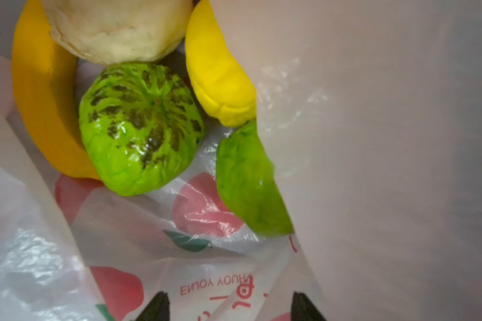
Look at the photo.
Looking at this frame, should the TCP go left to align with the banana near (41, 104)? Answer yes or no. yes
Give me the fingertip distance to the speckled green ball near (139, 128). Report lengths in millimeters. Estimated at 86 millimeters.
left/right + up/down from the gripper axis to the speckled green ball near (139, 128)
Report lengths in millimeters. You'd move 45 millimeters to the left and 55 millimeters up.
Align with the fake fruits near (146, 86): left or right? Left, that's it.
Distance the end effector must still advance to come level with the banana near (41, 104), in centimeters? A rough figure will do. Around 9 centimeters forward.
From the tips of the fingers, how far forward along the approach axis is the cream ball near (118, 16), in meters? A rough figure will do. 0.08 meters more.
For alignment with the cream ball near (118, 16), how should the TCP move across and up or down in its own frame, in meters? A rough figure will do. To line the gripper up with the cream ball near (118, 16) in its own frame, it should move 0.06 meters to the left and 0.10 meters up.
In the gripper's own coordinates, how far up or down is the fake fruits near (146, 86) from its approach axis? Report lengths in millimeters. The TCP, moving up or down in the tool frame to center on the fake fruits near (146, 86), needs to go 71 millimeters up.
